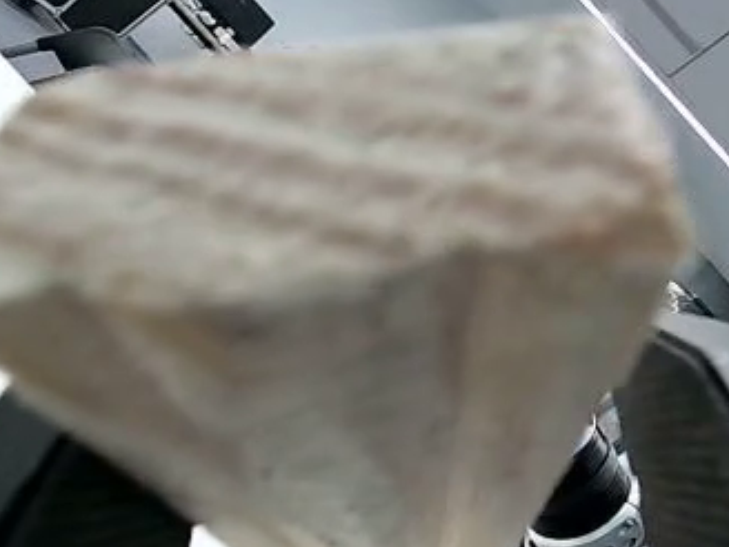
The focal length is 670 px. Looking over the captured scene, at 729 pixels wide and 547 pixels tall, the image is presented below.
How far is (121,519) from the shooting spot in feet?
0.223

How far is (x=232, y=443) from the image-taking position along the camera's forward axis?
0.062m

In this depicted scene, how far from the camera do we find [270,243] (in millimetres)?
47

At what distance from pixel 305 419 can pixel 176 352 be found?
0.013m

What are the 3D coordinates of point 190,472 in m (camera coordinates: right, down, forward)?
(-0.016, 0.019, 0.065)

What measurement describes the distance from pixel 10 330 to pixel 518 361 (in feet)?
0.132

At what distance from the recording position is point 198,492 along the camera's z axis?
69mm

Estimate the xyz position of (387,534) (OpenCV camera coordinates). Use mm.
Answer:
(3, 31, 79)

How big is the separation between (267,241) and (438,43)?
0.072 ft

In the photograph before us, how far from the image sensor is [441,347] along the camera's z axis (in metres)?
0.052

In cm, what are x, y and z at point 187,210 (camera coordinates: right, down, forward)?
(-1.3, -0.5, 4.9)

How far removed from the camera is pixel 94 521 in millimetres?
64

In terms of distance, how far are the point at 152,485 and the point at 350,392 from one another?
1.06 inches

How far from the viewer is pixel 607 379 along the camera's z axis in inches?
2.32

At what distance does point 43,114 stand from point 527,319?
0.041 metres

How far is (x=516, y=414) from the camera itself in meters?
0.061

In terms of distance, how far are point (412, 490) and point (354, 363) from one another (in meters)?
0.024

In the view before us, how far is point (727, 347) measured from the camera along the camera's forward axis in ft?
0.226
